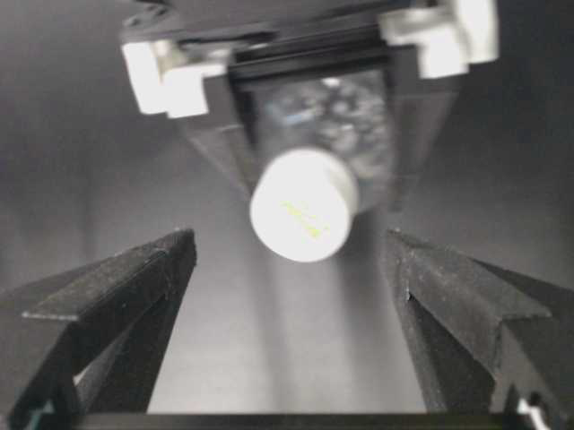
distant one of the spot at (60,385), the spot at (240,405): the spot at (240,405)
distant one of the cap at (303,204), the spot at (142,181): the spot at (142,181)
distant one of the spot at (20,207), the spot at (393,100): the spot at (20,207)
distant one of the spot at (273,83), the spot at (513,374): the spot at (273,83)
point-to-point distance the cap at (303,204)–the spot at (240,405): 308 mm
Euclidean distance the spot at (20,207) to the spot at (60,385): 379 mm
